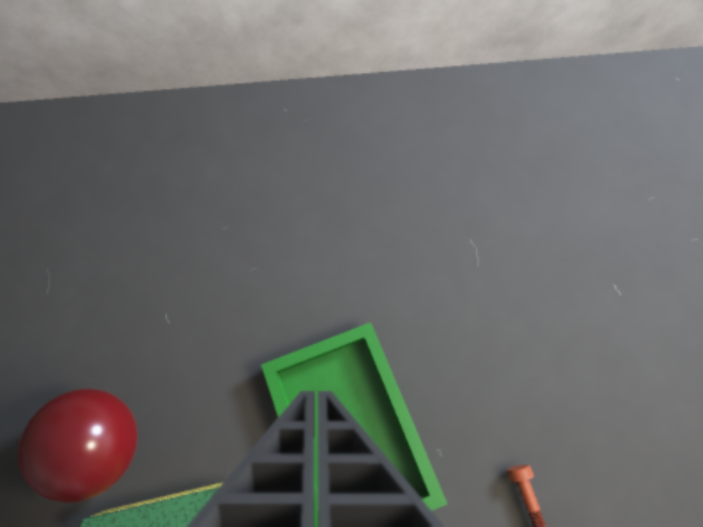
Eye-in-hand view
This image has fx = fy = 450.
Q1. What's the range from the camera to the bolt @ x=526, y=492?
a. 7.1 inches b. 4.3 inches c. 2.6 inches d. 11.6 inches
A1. d

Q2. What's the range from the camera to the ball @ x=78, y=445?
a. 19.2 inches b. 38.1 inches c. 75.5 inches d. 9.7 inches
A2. d

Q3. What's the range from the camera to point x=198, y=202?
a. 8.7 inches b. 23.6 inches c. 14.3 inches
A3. c

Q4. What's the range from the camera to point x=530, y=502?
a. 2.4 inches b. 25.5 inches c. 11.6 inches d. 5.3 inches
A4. c

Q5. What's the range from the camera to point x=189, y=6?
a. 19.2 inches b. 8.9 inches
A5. a

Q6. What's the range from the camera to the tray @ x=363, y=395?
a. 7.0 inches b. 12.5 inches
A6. b

